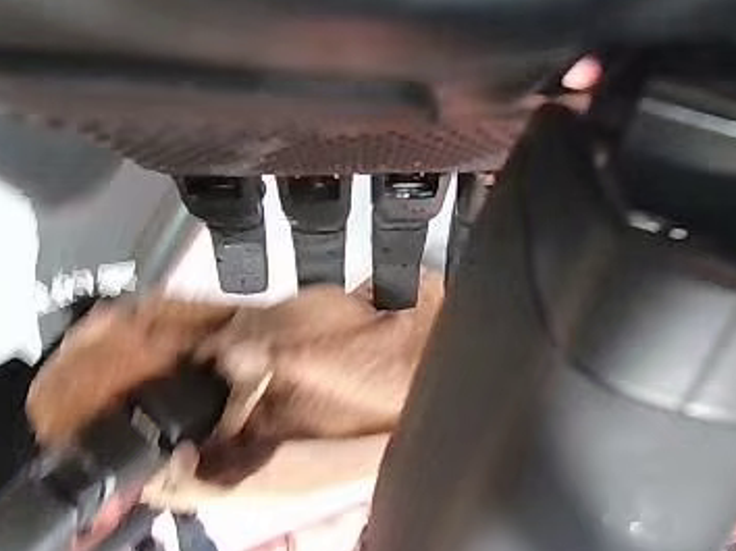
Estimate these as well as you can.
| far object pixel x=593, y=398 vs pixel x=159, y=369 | pixel x=159, y=369 |
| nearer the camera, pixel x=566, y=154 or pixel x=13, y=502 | pixel x=566, y=154 |
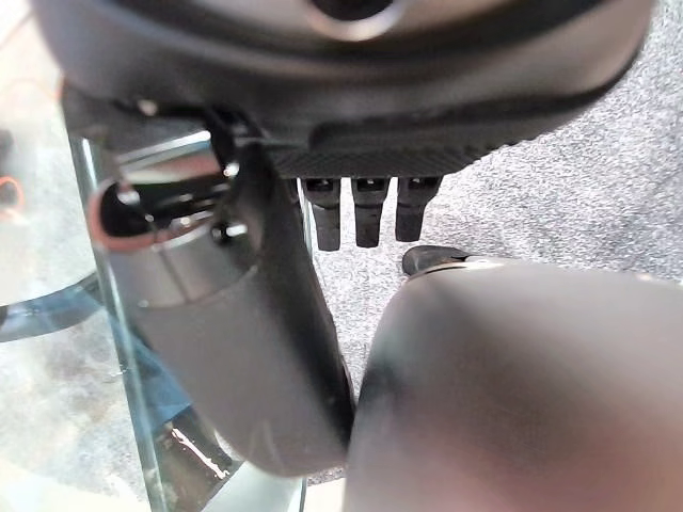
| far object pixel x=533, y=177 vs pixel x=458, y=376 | pixel x=533, y=177 |
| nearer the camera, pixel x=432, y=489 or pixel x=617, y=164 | pixel x=432, y=489 |
